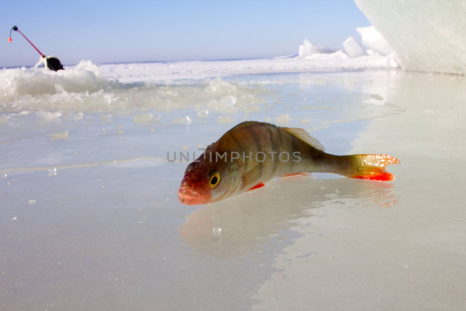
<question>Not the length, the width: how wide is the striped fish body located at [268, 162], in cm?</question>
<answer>5.2 cm</answer>
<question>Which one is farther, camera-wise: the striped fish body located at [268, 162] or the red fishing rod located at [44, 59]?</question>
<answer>the red fishing rod</answer>
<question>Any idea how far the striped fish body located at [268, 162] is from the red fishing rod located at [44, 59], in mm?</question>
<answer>2436 mm</answer>
